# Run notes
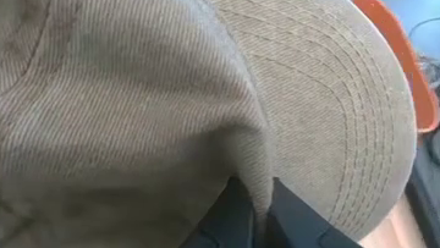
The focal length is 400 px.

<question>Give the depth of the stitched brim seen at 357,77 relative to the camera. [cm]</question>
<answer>13.3 centimetres</answer>
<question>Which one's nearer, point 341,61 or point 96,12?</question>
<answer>Point 96,12</answer>
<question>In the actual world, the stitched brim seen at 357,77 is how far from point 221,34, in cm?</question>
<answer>5.4 centimetres</answer>
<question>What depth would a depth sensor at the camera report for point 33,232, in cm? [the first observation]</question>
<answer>11.5 centimetres</answer>
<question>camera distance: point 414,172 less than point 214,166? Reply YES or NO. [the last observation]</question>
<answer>NO</answer>
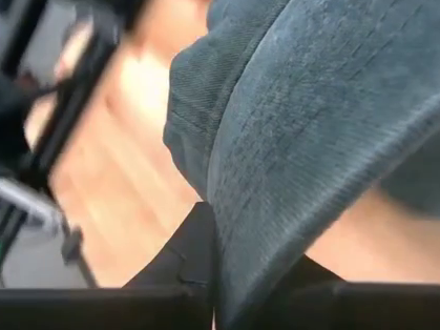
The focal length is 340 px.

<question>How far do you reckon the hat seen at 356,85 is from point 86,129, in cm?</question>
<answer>57.2 centimetres</answer>
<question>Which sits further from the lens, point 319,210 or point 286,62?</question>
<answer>Point 286,62</answer>
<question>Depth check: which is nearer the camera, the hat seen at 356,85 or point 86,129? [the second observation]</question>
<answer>The hat seen at 356,85</answer>
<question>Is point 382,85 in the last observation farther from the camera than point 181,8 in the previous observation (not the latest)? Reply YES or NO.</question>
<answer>NO</answer>
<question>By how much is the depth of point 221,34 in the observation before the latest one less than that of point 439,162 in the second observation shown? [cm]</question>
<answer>14.5 centimetres</answer>
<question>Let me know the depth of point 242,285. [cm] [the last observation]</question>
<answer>7.2 centimetres</answer>
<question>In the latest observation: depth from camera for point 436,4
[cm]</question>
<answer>6.6 centimetres</answer>
